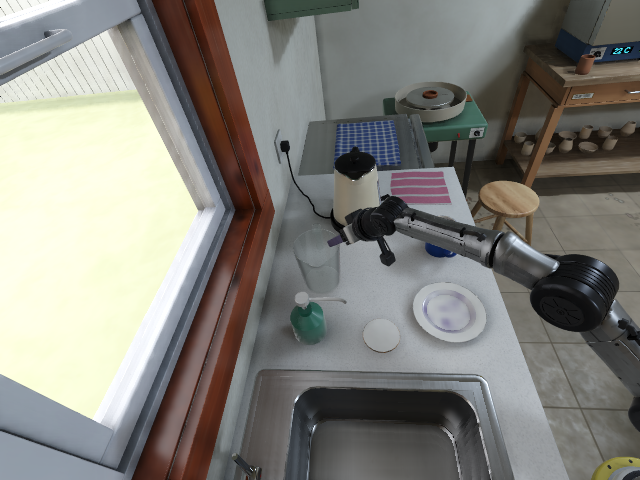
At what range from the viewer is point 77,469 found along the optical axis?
37.3 cm

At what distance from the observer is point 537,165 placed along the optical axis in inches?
83.53

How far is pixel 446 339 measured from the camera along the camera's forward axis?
2.463ft

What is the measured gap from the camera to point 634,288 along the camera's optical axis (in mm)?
1779

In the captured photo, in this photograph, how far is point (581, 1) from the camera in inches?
69.65

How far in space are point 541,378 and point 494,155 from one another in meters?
1.84

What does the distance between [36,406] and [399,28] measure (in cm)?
248.7

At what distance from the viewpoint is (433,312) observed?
812 mm

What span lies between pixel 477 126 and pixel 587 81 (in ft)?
1.82

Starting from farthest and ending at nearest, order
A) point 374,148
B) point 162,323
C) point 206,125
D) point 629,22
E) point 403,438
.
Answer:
point 629,22 → point 374,148 → point 403,438 → point 206,125 → point 162,323

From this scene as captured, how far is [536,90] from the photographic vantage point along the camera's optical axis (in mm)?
2323

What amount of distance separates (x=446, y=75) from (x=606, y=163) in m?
1.22

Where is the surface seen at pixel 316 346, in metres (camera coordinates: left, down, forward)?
(0.008, 0.258, 0.792)

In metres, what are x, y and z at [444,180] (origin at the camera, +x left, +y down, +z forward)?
(-0.448, -0.214, 1.175)

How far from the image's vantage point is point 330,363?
29.85 inches

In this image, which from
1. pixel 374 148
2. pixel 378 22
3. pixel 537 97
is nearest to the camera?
pixel 374 148

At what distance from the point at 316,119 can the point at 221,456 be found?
1.87 m

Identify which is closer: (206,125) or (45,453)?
(45,453)

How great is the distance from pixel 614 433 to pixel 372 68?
237.2 cm

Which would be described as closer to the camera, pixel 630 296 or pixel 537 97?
pixel 630 296

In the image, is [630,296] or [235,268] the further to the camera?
[630,296]

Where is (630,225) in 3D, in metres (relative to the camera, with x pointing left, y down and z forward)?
(-1.979, -0.092, 2.084)

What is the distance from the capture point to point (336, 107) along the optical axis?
2.52 meters
